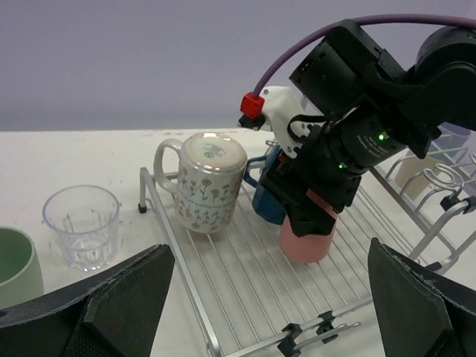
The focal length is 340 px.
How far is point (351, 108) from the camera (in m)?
0.290
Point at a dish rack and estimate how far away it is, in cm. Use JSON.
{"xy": [255, 301], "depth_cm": 49.2}
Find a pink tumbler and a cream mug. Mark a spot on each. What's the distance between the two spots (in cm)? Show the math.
Pink tumbler: at (306, 249), depth ~ 48.9 cm
Cream mug: at (213, 159), depth ~ 43.1 cm
Offset across the image ~ 17.1 cm
Depth offset = 48.9 - 43.1 = 5.8 cm
Distance = sqrt(offset across the image**2 + depth offset**2) = sqrt(17.1**2 + 5.8**2) = 18.1 cm
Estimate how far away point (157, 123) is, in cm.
73.4
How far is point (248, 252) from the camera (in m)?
0.547
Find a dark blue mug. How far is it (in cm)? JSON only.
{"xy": [267, 206], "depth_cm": 52.7}
